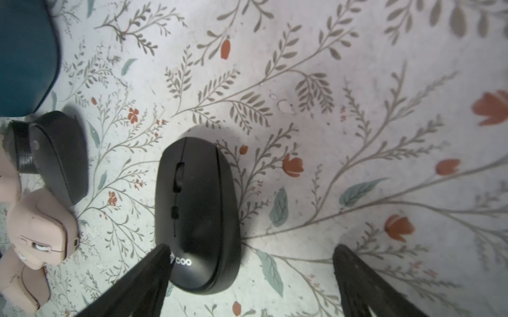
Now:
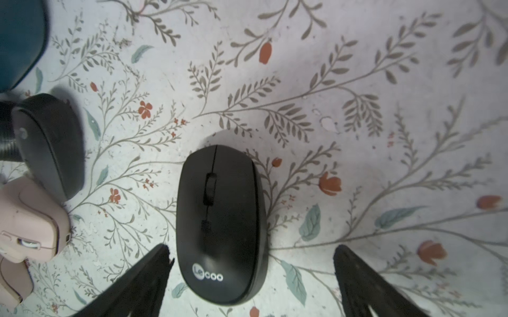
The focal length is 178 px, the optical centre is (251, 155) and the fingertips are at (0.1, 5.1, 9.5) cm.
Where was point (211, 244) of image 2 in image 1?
[179, 229]
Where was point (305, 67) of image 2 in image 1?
[259, 56]
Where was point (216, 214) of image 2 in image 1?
[183, 200]
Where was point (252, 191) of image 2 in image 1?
[215, 175]
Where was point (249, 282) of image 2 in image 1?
[216, 266]
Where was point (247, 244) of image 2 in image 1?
[213, 228]
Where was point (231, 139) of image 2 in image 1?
[203, 132]
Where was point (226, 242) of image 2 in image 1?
[193, 226]
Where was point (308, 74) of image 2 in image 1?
[262, 63]
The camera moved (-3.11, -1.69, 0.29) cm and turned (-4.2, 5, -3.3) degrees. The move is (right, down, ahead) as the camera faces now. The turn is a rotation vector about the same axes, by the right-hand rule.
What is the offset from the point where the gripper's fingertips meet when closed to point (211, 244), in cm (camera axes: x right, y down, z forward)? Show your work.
Same point in image 1: (179, 229)
Lens distortion: small
Without the rotation = (179, 229) rotated by (4.2, -5, 3.3) degrees = (159, 212)
Disparity in x = 159 - 211 = -52 px
Pixels from centre = 159 - 251 = -92 px
Depth = (focal length × move right - pixels from centre × move ahead) / disparity = (178 × (-3.11) - (-92) × 0.29) / (-52) = (-553.58 - (-26.68)) / (-52) = -526.9 / (-52) = 10.1 cm
Right of the camera ≈ -2.3 cm
Down from the camera ≈ 4.7 cm
From the fingertips = (right, down, depth) - fingertips = (-2.3, 4.7, 10.1) - (0.1, 5.1, 9.5) = (-2.4, -0.4, 0.6) cm
Is that point where the fingertips would close? maybe
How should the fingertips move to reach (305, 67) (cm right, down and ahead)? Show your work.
Same point in image 1: (259, 56)
Lens distortion: small
Without the rotation = (259, 56) rotated by (4.2, -5, 3.3) degrees = (250, 39)
Disparity in x = 250 - 305 = -55 px
Pixels from centre = 250 - 251 = -1 px
Depth = (focal length × move right - pixels from centre × move ahead) / disparity = (178 × (-3.11) - (-1) × 0.29) / (-55) = (-553.58 - (-0.29)) / (-55) = -553.29 / (-55) = 10.1 cm
Right of the camera ≈ 3.1 cm
Down from the camera ≈ -4.7 cm
From the fingertips = (right, down, depth) - fingertips = (3.1, -4.7, 10.1) - (0.1, 5.1, 9.5) = (3.0, -9.8, 0.6) cm
Is that point where the fingertips would close? no
